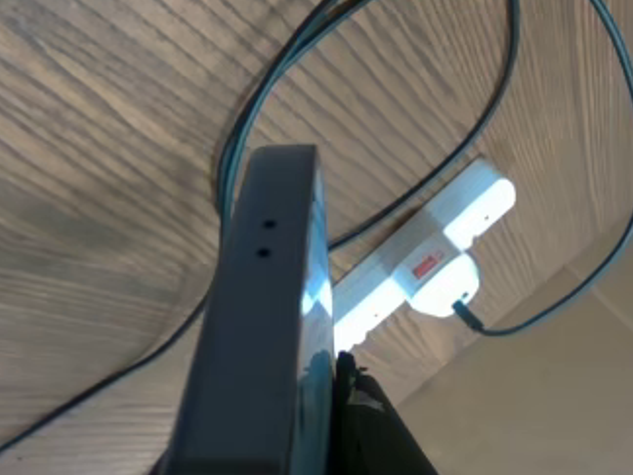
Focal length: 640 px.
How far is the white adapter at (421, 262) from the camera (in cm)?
42.7
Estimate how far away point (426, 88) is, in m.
0.352
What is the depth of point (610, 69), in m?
0.466
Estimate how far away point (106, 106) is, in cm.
24.2
